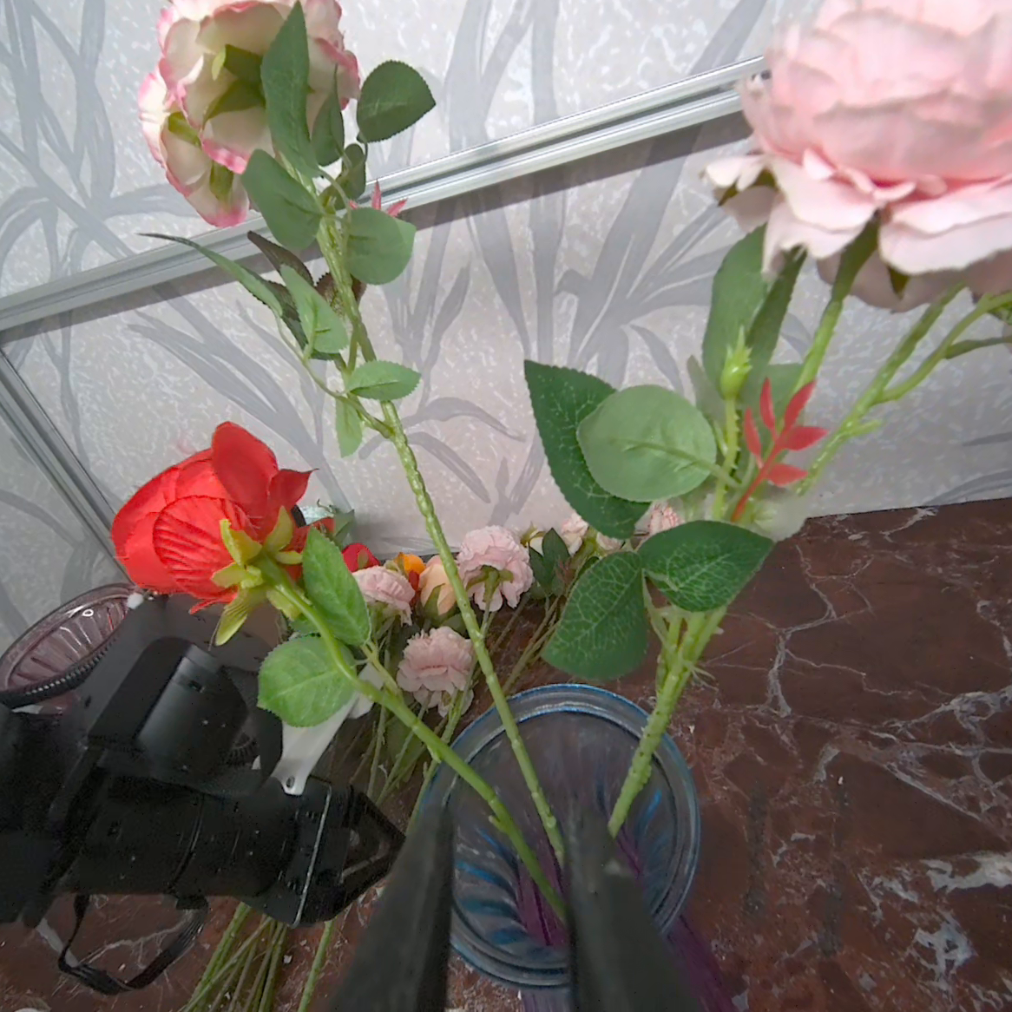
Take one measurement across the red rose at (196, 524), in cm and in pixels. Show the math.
Actual span ≈ 7.4 cm
Edges: (151, 590), (255, 438)
Apparent span = √((255 − 151)² + (590 − 438)²) = 184 px
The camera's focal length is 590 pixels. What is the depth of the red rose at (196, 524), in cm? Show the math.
Depth = focal length × actual span ÷ apparent span = 590 × 7.4 ÷ 184 = 23.7 cm
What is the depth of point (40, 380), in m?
0.777
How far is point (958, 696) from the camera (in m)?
0.424
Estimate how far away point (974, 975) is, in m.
0.308
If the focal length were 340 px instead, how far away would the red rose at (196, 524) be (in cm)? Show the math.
Depth = focal length × actual span ÷ apparent span = 340 × 7.4 ÷ 184 = 13.7 cm
